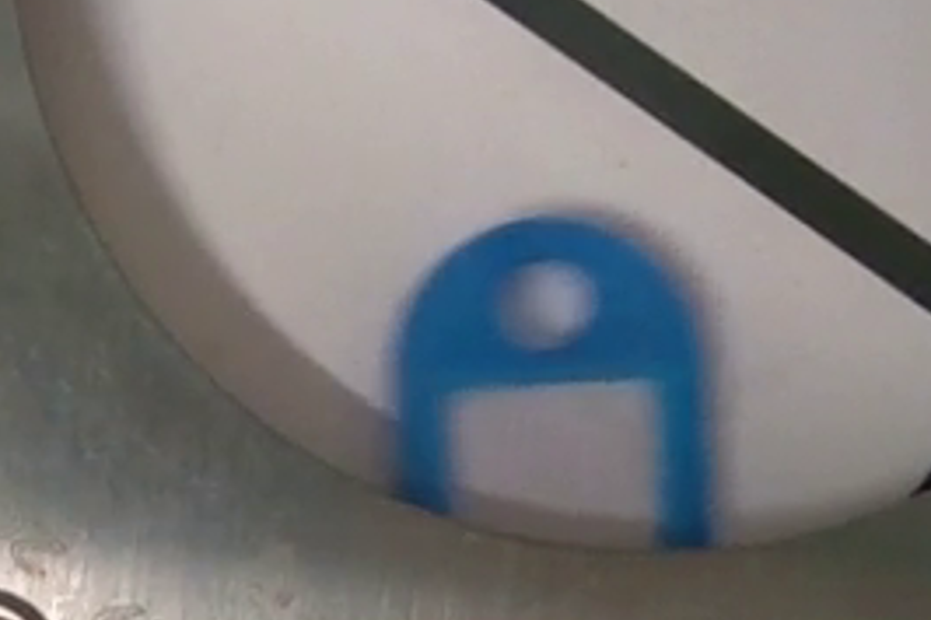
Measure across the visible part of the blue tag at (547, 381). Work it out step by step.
Actual size ≈ 2.2 cm
Edge pixels: (397, 381), (705, 381)
Size in the image = 705 - 397 = 308 px
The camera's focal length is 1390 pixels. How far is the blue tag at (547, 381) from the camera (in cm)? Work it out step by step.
Distance = focal length * actual size / size in the image = 1390 * 2.2 / 308 = 9.9 cm
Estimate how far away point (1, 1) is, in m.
0.100
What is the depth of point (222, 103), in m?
0.103
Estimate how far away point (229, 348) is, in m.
0.103
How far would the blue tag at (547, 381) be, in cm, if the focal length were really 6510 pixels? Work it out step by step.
Distance = focal length * actual size / size in the image = 6510 * 2.2 / 308 = 46.5 cm
